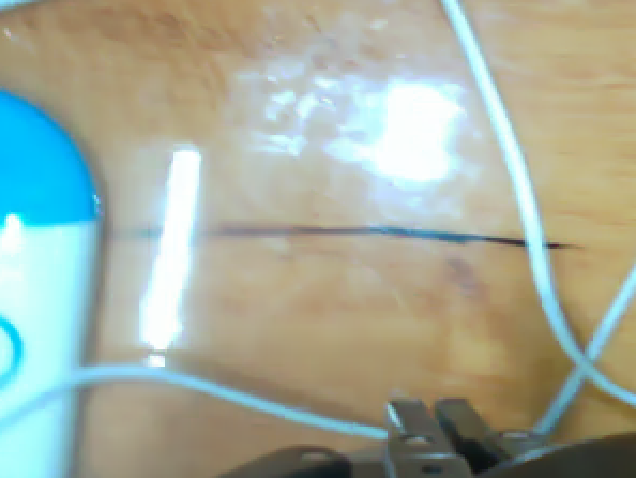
[request] Using depth, how far is the spot at pixel [112, 185] from the spot at pixel [493, 378] (meters)? Answer in JSON.
[reply] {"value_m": 0.145}
[request] Say the depth of the spot at pixel [577, 249]. Answer in meters. Answer in JSON.
[reply] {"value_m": 0.333}
[request] Q: distance between the spot at pixel [617, 359] and the spot at pixel [502, 352] (meters)? Answer in JSON.
[reply] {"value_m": 0.038}
[request] The spot at pixel [617, 359] — depth (meters)? Answer in JSON.
[reply] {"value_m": 0.333}
[request] how far away is the spot at pixel [502, 352] from the camera in this shot
Answer in meters. Answer in JSON.
[reply] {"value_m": 0.332}
